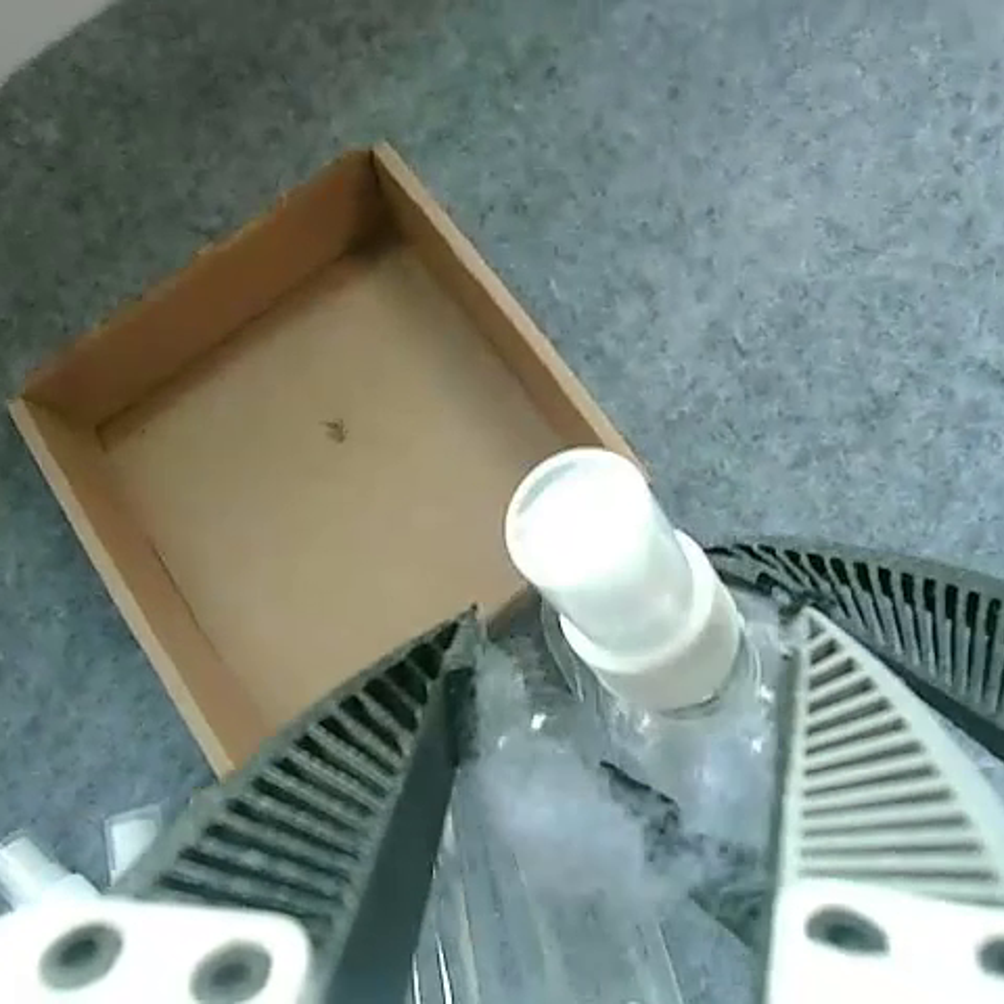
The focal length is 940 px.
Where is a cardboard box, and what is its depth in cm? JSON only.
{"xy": [293, 452], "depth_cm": 33.8}
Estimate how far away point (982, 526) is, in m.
0.304
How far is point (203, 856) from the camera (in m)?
0.089
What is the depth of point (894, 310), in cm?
32.6
